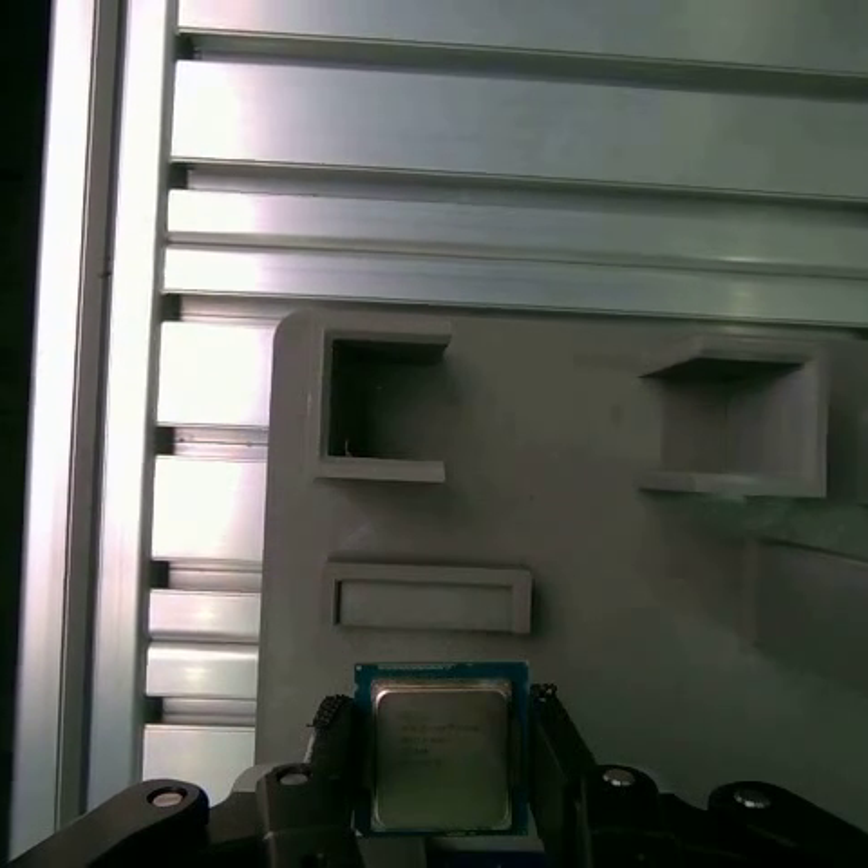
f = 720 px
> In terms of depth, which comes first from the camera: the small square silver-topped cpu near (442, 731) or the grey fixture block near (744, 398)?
That's the small square silver-topped cpu.
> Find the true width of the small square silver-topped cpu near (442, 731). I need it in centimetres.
I'd estimate 2.7 centimetres.
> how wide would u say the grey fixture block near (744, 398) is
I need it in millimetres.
Maybe 47 millimetres.
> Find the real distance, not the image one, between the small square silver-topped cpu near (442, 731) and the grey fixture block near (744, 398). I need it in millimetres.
approx 127 millimetres
